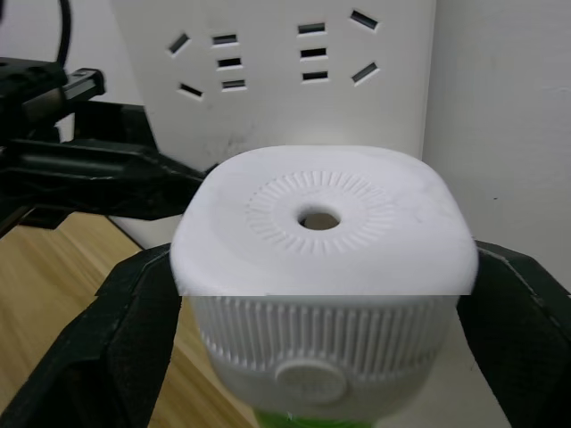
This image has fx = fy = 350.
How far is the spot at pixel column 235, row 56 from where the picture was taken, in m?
Depth: 0.101 m.
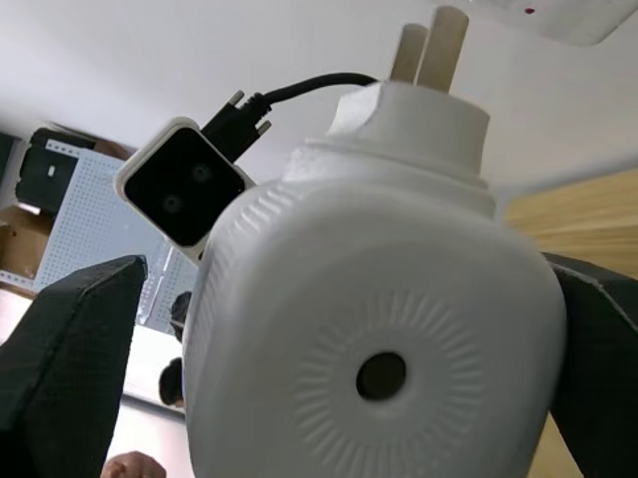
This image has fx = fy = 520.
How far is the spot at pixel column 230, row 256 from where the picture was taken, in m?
Depth: 0.077 m.
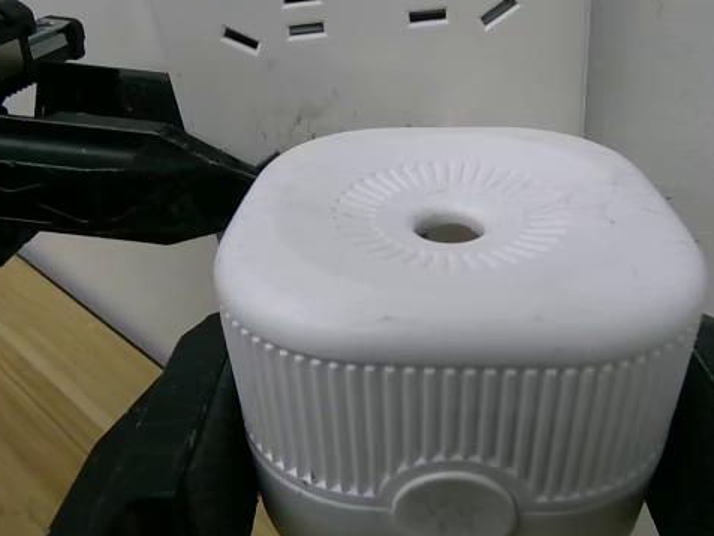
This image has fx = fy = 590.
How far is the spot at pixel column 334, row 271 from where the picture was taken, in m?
Depth: 0.063 m.
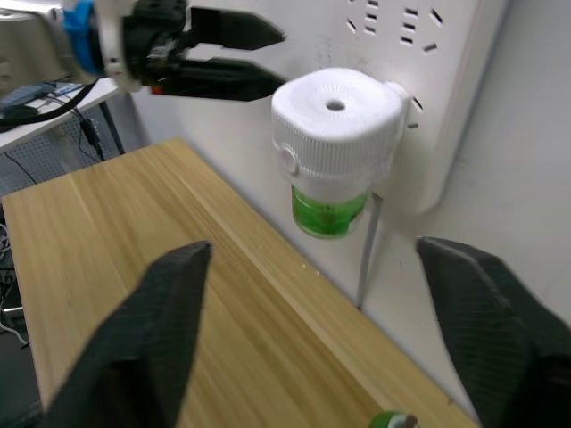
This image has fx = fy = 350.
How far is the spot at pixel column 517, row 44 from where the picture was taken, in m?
Depth: 0.164 m.
